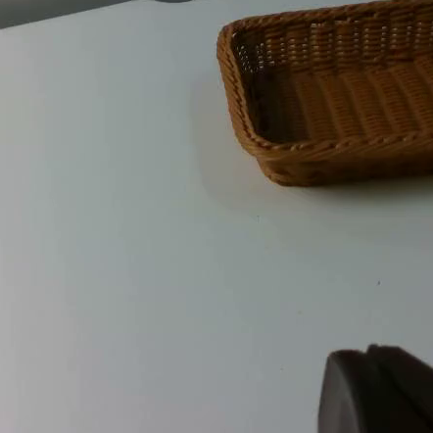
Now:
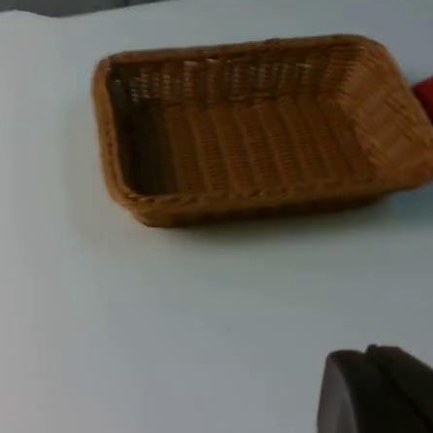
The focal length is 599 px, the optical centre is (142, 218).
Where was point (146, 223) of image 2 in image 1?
[280, 182]
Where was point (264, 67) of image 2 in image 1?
[395, 26]
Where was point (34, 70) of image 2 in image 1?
[159, 51]
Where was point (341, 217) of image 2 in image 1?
out of view
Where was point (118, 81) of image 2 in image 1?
[242, 48]
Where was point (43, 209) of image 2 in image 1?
[172, 173]
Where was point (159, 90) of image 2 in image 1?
[286, 56]
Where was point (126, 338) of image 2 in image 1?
[262, 290]
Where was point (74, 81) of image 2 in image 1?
[199, 59]
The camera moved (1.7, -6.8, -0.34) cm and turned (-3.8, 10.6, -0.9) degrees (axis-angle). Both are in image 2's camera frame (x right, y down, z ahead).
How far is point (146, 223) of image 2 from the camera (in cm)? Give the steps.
In image 1: (280, 182)
Lens distortion: small
With the camera's turn undone = (280, 182) rotated by (3.8, -10.6, 0.9) degrees = (168, 144)
Shift in y = 144 - 223 = -79 px
Pixels from centre = 144 - 218 = -74 px
Depth = (focal length × move down - pixels from centre × move ahead) / shift = (599 × (-6.8) - (-74) × (-0.34)) / (-79) = (-4073.2 - 25.16) / (-79) = -4098.36 / (-79) = 51.9 cm
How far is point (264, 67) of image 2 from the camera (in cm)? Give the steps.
In image 1: (395, 26)
Lens distortion: small
With the camera's turn undone = (395, 26) rotated by (3.8, -10.6, 0.9) degrees = (280, -3)
Shift in y = -3 - 67 = -70 px
Pixels from centre = -3 - 218 = -221 px
Depth = (focal length × move down - pixels from centre × move ahead) / shift = (599 × (-6.8) - (-221) × (-0.34)) / (-70) = (-4073.2 - 75.14) / (-70) = -4148.34 / (-70) = 59.3 cm
